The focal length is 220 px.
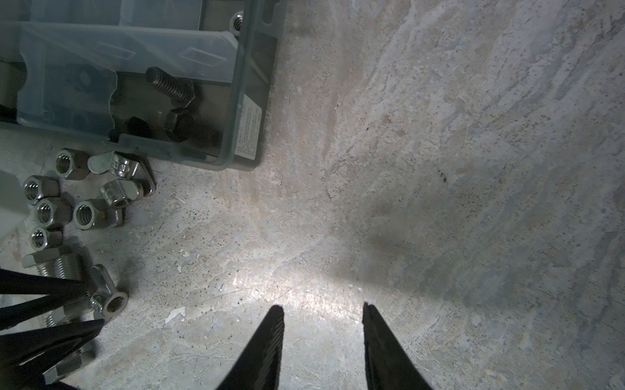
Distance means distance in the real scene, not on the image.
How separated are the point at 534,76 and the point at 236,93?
18.5cm

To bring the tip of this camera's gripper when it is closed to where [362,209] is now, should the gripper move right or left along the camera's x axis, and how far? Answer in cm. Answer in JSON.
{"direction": "right", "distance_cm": 3.1}

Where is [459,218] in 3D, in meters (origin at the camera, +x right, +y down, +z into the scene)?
(0.091, 0.017, 0.145)

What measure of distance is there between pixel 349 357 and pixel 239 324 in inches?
5.36

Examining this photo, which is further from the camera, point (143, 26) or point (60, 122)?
point (60, 122)

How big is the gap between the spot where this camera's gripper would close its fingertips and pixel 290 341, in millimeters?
90

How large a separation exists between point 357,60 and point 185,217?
0.587ft

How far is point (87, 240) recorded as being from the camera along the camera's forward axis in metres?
0.200

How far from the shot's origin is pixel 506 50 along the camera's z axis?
0.143 metres

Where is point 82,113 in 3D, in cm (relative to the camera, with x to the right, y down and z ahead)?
(-18.5, -5.7, 17.0)

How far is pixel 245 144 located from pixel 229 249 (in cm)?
8.2

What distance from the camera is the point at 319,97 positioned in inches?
6.50

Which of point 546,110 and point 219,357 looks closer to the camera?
point 546,110

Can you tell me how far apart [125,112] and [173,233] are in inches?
4.33

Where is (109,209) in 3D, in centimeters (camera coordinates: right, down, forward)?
(-18.3, 1.4, 19.0)

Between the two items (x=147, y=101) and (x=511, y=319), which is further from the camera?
(x=147, y=101)

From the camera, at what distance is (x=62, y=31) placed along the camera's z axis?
14.0 centimetres

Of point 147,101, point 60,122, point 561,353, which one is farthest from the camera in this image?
point 147,101

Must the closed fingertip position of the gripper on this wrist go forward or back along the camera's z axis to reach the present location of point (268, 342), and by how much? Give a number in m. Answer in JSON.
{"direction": "back", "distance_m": 0.024}

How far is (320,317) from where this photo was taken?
0.524 feet

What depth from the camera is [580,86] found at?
135 millimetres

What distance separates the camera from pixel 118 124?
0.194 metres

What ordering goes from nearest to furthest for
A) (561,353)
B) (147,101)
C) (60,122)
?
(561,353), (60,122), (147,101)

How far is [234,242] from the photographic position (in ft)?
0.571

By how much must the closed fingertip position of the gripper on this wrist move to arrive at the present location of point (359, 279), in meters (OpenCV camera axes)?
(0.028, 0.007, 0.061)

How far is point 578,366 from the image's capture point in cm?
13.1

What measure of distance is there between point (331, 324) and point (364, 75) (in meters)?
0.170
